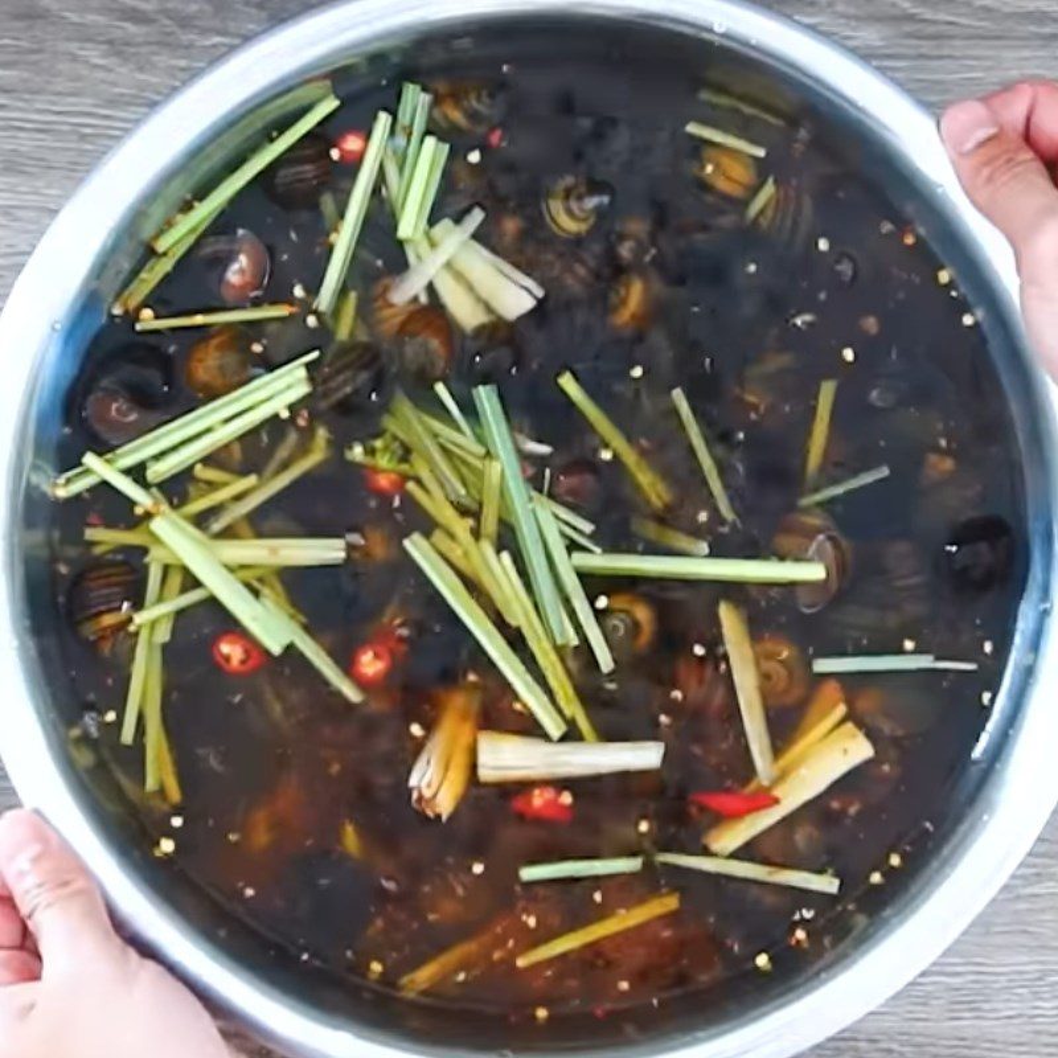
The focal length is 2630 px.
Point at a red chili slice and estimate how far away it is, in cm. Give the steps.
Location: (734, 802)
Edge pixels: (688, 799), (778, 803)
Size in the image = √((778 − 688)² + (803 − 799)²) = 90 px
Real size ≈ 2.7 cm
Depth = focal length × real size ÷ size in the image = 2630 × 2.7 ÷ 90 = 78.9 cm
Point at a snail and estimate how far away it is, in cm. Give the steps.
Location: (103, 601)
Edge pixels: (86, 640), (121, 561)
Size in the image = √((121 − 86)² + (640 − 561)²) = 86 px
Real size ≈ 2.6 cm
Depth = focal length × real size ÷ size in the image = 2630 × 2.6 ÷ 86 = 79.5 cm
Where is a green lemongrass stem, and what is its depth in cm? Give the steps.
Location: (187, 426)
Edge pixels: (52, 492), (316, 357)
Size in the image = √((316 − 52)² + (492 − 357)²) = 297 px
Real size ≈ 8.7 cm
Depth = focal length × real size ÷ size in the image = 2630 × 8.7 ÷ 297 = 77.0 cm
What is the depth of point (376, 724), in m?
0.79
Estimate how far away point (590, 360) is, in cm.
78.8
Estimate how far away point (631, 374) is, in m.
0.79
